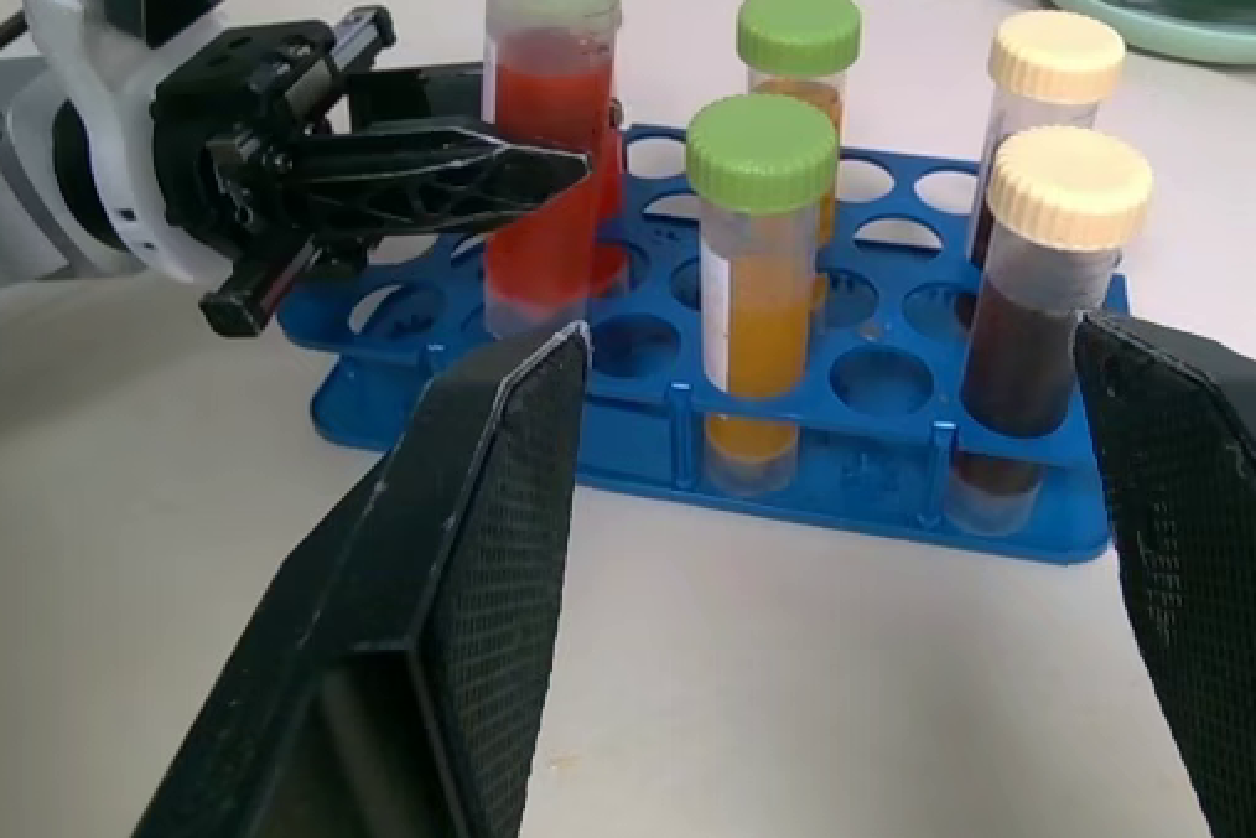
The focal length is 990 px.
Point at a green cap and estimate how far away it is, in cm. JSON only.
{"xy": [759, 149], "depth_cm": 22.0}
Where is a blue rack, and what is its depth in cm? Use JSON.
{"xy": [875, 405], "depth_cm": 26.9}
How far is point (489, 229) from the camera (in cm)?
23.9
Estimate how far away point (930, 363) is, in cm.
26.8
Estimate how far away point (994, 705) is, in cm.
23.5
